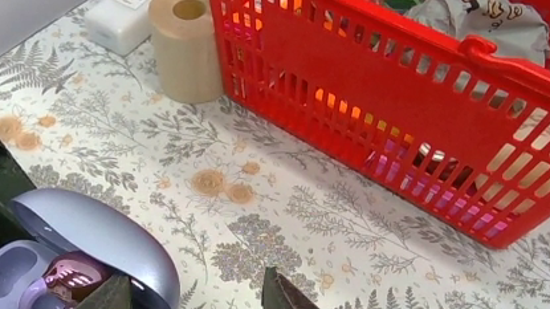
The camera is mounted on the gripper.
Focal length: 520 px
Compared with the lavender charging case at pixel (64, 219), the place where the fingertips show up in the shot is lower.
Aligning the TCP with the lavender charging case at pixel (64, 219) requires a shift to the left.
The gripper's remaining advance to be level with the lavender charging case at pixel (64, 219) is 22mm.
